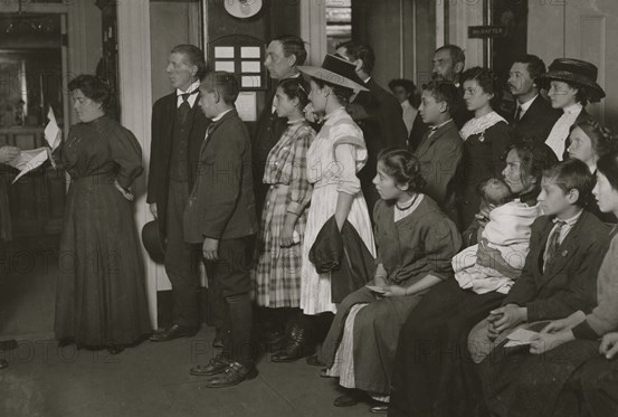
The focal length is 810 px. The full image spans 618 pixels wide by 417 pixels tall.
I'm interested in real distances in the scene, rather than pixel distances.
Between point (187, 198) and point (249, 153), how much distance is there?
906 millimetres

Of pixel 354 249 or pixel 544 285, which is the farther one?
pixel 354 249

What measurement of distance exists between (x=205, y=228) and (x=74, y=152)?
3.90ft

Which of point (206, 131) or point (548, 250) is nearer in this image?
point (548, 250)

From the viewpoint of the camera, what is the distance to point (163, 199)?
511 cm

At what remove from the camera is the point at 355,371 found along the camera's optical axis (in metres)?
3.80

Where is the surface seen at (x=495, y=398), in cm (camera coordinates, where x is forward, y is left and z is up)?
(324, -74, -75)

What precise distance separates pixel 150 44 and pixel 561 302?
3.25 metres

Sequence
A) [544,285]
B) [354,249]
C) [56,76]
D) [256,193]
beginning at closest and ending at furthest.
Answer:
[544,285] < [354,249] < [256,193] < [56,76]

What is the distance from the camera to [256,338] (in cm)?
507

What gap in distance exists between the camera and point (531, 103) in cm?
468

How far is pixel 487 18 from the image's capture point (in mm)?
5857

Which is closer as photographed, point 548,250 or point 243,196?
point 548,250

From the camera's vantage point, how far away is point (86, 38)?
901cm

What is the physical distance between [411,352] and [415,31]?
5.26m

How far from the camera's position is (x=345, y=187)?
4.23 m

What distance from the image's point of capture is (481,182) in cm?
399

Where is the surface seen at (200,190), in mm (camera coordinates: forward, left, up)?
(4361, 582, 96)

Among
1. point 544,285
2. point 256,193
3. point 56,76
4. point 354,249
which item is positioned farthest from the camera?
point 56,76

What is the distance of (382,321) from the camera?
3.75 metres

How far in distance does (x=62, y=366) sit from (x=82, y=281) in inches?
21.1

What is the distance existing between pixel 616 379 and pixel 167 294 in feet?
10.9

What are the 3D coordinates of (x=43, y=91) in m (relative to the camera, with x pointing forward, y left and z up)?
(9.55, 3.14, 1.38)
